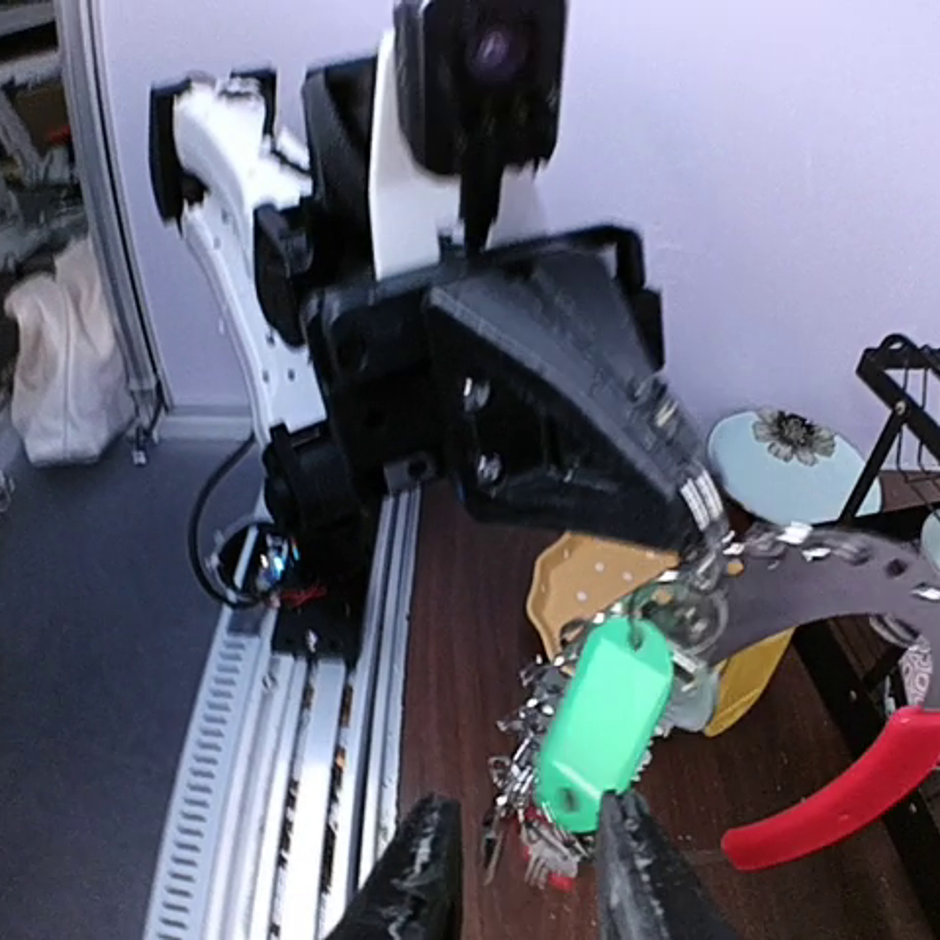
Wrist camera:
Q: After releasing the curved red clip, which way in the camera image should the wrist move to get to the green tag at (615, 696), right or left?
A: left
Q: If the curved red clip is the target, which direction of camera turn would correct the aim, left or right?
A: right
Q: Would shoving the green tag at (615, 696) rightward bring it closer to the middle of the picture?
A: no
